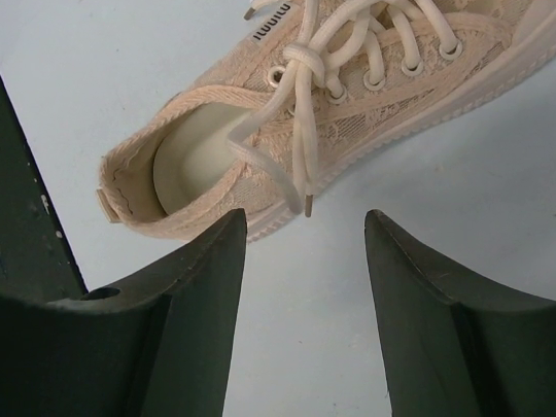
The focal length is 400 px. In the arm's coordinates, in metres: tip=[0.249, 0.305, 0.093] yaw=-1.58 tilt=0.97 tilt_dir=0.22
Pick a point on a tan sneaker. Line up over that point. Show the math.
Tan sneaker: pixel (354, 66)
Spot straight below the gripper: (349, 208)
Offset right in the image: about 0.016 m
Offset up in the image: about 0.059 m
Image right, in the arm's axes = (cos(yaw), sin(yaw)) = (cos(-1.58), sin(-1.58)) = (-0.009, -1.000)
Image up, in the arm's axes = (-sin(yaw), cos(yaw)) = (1.000, -0.009)
Move = offset right * image right + offset up * image up = 0.016 * (-0.009, -1.000) + 0.059 * (1.000, -0.009) = (0.059, -0.017) m
Goal = tip + move = (0.249, 0.305) + (0.059, -0.017) = (0.308, 0.288) m
Distance to move = sqrt(0.059^2 + (-0.017)^2) = 0.061 m
Lined up to begin with (within 0.02 m)? 0.061 >= 0.02, so no
